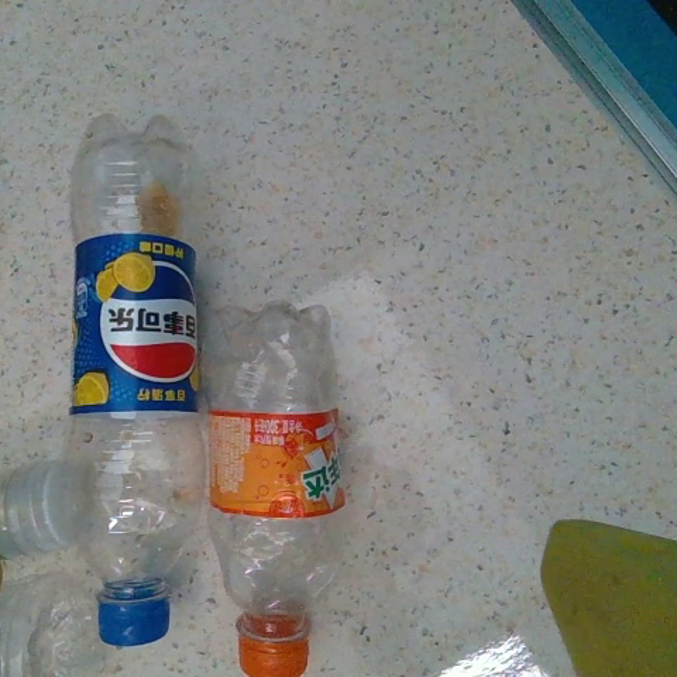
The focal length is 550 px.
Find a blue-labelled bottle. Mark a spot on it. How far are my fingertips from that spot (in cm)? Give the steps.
Where the fingertips would meet: pixel (268, 549), depth ≈ 9.3 cm
Blue-labelled bottle: pixel (137, 440), depth ≈ 22.7 cm
Forward = object depth - fingertip depth = 22.7 - 9.3 = 13.4 cm
Right of the fingertips ≈ -5.2 cm
Down from the fingertips ≈ 0.5 cm
Straight-line distance = sqrt(forward^2 + right^2 + down^2) = sqrt(13.4^2 + (-5.2)^2 + 0.5^2) = 14.4 cm
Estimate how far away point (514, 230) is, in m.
0.274
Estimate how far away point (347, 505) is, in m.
0.261
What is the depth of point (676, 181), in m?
0.269
